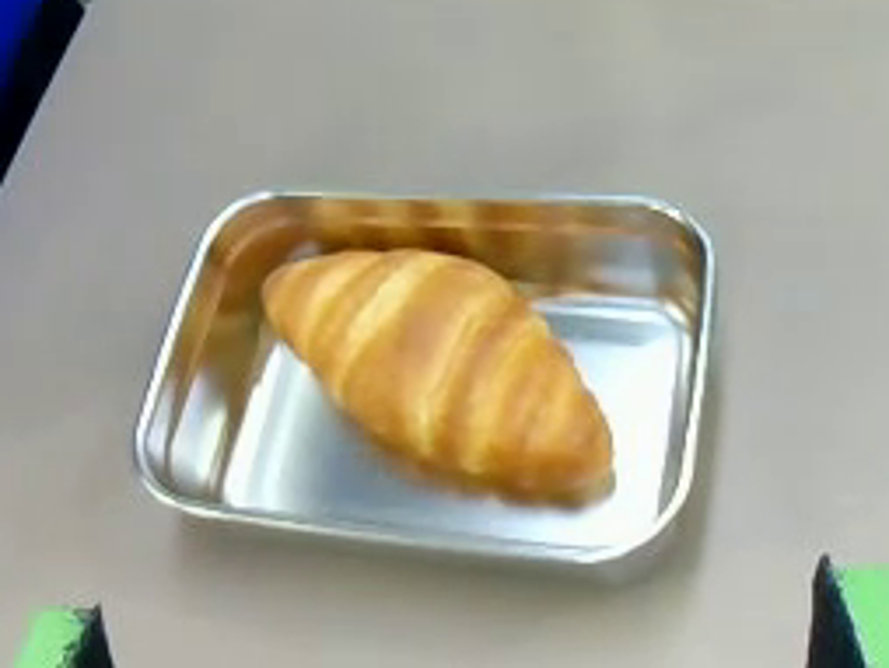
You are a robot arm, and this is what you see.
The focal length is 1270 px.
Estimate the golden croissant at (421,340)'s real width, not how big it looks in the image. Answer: 6.9 cm
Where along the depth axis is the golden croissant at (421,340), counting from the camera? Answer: 42.2 cm
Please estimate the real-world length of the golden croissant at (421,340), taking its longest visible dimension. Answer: 12.4 cm
